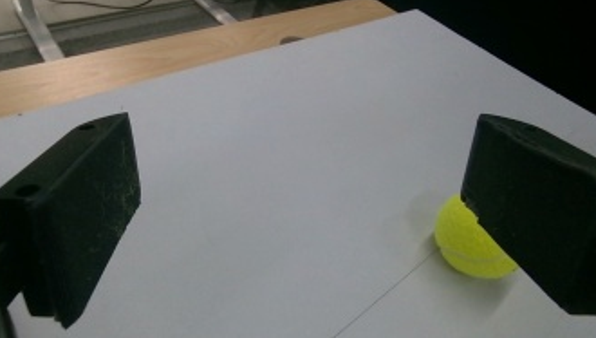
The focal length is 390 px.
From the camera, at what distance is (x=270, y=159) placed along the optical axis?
0.339 m

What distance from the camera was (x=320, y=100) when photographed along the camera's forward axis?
0.420 m

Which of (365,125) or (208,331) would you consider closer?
(208,331)

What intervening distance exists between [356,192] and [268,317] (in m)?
0.138

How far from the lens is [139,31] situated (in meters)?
1.617

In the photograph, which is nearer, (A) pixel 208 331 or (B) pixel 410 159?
(A) pixel 208 331

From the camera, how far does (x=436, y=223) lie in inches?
12.11

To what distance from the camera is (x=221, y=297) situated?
244mm

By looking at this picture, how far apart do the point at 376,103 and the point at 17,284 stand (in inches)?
16.22

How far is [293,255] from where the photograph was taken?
28.0 cm

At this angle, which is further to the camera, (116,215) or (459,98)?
(459,98)

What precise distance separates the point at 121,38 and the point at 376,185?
1539 mm

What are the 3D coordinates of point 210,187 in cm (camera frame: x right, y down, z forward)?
(-6.9, 1.4, 30.2)

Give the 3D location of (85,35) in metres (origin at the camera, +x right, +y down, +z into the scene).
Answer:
(-0.854, -0.538, 1.513)

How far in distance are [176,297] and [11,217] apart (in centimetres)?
19.3

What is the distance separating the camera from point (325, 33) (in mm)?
580

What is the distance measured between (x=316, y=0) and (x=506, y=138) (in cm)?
162.6

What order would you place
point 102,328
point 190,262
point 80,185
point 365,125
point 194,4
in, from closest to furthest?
point 80,185 < point 102,328 < point 190,262 < point 365,125 < point 194,4

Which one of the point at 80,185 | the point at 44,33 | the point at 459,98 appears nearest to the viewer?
the point at 80,185

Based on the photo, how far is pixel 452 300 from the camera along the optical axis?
0.289 meters

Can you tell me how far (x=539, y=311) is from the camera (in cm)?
30.2

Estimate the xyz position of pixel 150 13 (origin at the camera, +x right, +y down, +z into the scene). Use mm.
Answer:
(-672, -709, 1736)

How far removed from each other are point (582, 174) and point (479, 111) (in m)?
0.455
